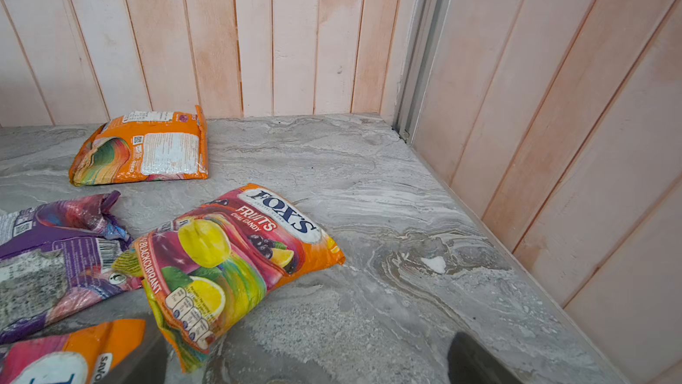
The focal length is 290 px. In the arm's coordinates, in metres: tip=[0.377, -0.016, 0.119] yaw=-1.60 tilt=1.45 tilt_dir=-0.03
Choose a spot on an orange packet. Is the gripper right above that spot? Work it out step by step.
Orange packet: pixel (148, 145)
Going straight down, the gripper lands: below the picture
Offset right in the picture ~ -0.183 m
Offset up in the picture ~ 0.264 m
Picture right, in the arm's axes = (cos(yaw), sin(yaw)) = (cos(-1.60), sin(-1.60)) = (-0.029, -1.000)
Picture up, in the arm's axes = (-sin(yaw), cos(yaw)) = (1.000, -0.029)
Move = offset right * picture right + offset up * picture up = -0.183 * (-0.029, -1.000) + 0.264 * (1.000, -0.029) = (0.269, 0.175) m
Goal = tip + move = (0.377, -0.016) + (0.269, 0.175) = (0.646, 0.159) m
Distance to move = sqrt(0.269**2 + 0.175**2) = 0.321 m
Lined up (within 0.02 m)? 0.321 >= 0.02, so no
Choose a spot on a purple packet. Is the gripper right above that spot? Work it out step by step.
Purple packet: pixel (0, 277)
Going straight down, the gripper lands: below the picture
Offset right in the picture ~ -0.207 m
Offset up in the picture ~ 0.083 m
Picture right, in the arm's axes = (cos(yaw), sin(yaw)) = (cos(-1.60), sin(-1.60)) = (-0.029, -1.000)
Picture up, in the arm's axes = (-sin(yaw), cos(yaw)) = (1.000, -0.029)
Move = offset right * picture right + offset up * picture up = -0.207 * (-0.029, -1.000) + 0.083 * (1.000, -0.029) = (0.089, 0.205) m
Goal = tip + move = (0.377, -0.016) + (0.089, 0.205) = (0.466, 0.189) m
Distance to move = sqrt(0.089**2 + 0.205**2) = 0.223 m
Lined up (within 0.02 m)? 0.223 >= 0.02, so no
